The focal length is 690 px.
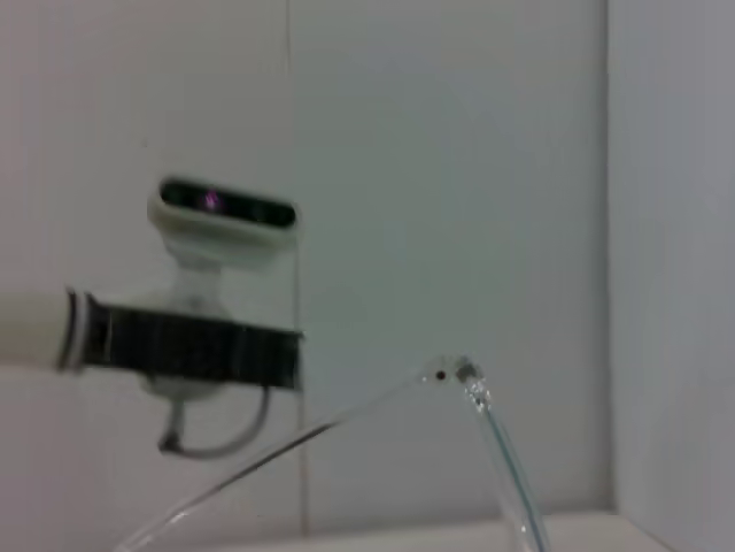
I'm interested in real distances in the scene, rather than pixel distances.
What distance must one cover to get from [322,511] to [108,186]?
1.440 ft

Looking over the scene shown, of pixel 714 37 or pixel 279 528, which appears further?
pixel 279 528

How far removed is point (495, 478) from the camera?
864 mm

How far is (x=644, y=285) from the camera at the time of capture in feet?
2.567

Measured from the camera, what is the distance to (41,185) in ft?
2.412

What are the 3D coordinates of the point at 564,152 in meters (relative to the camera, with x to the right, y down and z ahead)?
(0.224, -0.148, 0.828)

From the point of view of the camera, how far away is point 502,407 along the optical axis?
85.6cm

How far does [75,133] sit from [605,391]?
2.250 feet

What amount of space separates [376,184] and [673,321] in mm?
354

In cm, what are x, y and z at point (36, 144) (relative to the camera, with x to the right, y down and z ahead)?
(-35.2, -13.8, 72.9)

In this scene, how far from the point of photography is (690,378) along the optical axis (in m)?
0.722

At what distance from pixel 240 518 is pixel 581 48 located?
2.191ft

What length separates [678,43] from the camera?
69.1 centimetres

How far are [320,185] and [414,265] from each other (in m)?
0.143

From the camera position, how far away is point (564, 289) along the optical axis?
2.801 feet

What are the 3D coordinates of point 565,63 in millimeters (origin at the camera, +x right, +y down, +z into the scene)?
(220, -247, 811)

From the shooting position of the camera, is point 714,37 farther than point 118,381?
No

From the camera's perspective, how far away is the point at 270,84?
30.07 inches

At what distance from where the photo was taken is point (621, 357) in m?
0.842

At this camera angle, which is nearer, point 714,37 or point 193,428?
point 714,37

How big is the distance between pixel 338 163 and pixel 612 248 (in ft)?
1.128
